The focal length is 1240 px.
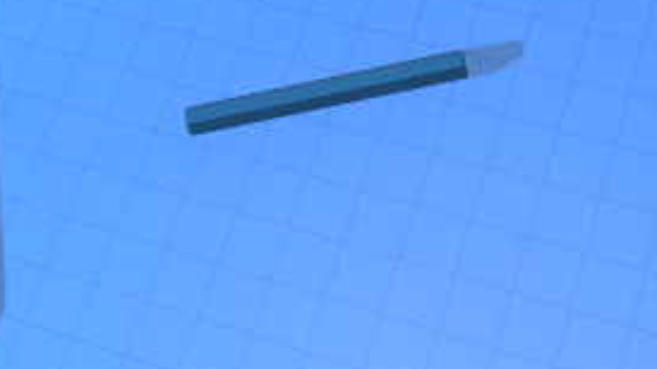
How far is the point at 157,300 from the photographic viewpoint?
20.8cm

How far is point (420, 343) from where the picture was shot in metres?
0.200

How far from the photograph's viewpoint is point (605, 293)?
0.198m

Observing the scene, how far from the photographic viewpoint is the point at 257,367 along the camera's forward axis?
202mm

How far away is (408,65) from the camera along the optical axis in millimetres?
209

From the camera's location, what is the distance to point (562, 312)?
0.198 m
